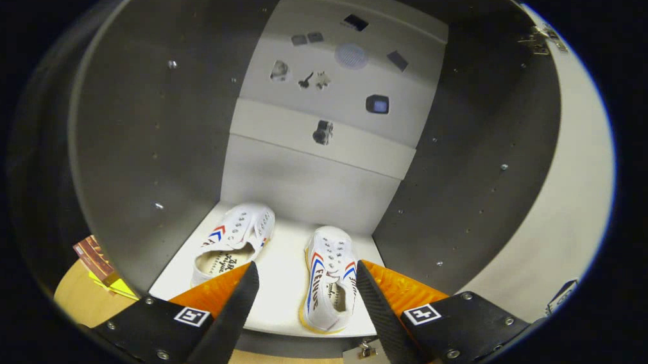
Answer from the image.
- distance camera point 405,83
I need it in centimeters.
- From the viewpoint of this photo, point 405,83 is 33.3 centimeters away.
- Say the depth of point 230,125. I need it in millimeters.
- Relative to the camera, point 230,125 sits at a depth of 337 millimeters.
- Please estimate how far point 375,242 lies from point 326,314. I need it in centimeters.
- Measured point to point, point 375,242 and point 326,314 are 26.3 centimeters apart.
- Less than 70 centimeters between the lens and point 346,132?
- Yes
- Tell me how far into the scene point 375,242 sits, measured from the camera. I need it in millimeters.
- From where the picture was taken, point 375,242 is about 430 millimeters away.
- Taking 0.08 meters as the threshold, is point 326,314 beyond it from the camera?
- Yes
